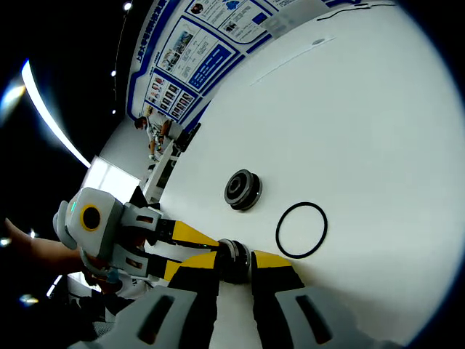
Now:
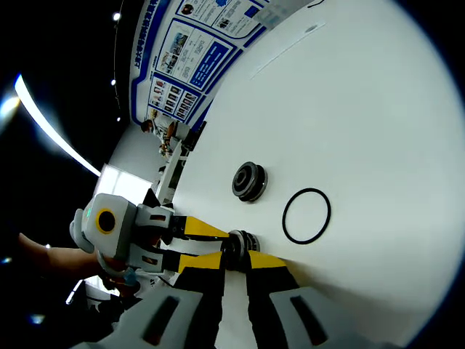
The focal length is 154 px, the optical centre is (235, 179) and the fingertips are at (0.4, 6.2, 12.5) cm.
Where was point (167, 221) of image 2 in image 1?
[154, 224]
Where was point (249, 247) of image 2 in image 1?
[240, 257]
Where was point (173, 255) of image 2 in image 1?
[159, 260]
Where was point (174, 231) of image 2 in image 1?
[161, 235]
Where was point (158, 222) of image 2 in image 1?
[144, 223]
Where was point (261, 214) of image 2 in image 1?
[253, 224]
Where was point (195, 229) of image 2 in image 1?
[184, 235]
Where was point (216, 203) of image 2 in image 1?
[206, 209]
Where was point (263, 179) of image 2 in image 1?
[257, 188]
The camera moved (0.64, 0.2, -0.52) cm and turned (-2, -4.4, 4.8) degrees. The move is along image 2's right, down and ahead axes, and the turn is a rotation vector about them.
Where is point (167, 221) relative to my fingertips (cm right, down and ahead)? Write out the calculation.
Same point in image 1: (154, 224)
Lens distortion: too large to triangulate
Depth ≈ 15.3 cm
Right of the camera ≈ -7.5 cm
Down from the camera ≈ 4.6 cm
Offset = (right, down, depth) - fingertips = (-7.5, 4.6, 15.3) - (0.4, 6.2, 12.5) = (-7.9, -1.6, 2.8) cm
Is that point where the fingertips would close? no
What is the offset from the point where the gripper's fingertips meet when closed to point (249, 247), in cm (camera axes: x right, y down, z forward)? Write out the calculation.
Same point in image 1: (240, 257)
Lens distortion: small
With the camera's turn undone = (240, 257) rotated by (2, 4.4, -4.8) degrees = (258, 250)
Parallax in x = 258 - 249 = 9 px, too small to triangulate
Depth ≈ 12.4 cm
Right of the camera ≈ 1.2 cm
Down from the camera ≈ 5.9 cm
Offset = (right, down, depth) - fingertips = (1.2, 5.9, 12.4) - (0.4, 6.2, 12.5) = (0.8, -0.3, -0.1) cm
Is that point where the fingertips would close? yes
